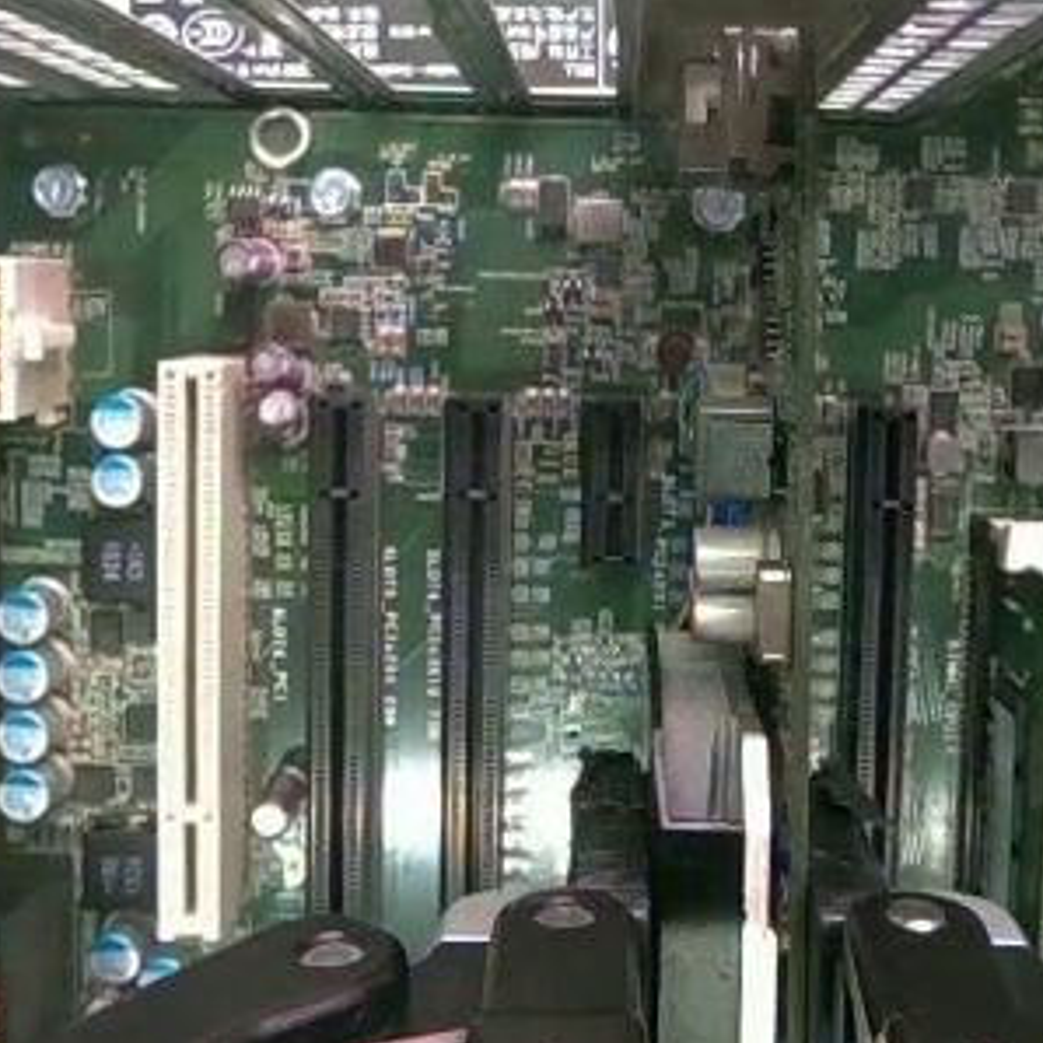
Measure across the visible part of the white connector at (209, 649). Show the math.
Actual size ≈ 1.2 cm
Endpoints: (159, 649), (246, 649)
Apparent size = 246 − 159 = 87 px
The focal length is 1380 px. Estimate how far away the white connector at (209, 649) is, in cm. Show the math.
Depth = focal length × actual size ÷ apparent size = 1380 × 1.2 ÷ 87 = 19.0 cm
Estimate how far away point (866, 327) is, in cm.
21.2
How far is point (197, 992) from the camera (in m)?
0.096
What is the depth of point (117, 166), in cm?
20.7
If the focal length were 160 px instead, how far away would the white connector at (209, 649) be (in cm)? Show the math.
Depth = focal length × actual size ÷ apparent size = 160 × 1.2 ÷ 87 = 2.2 cm
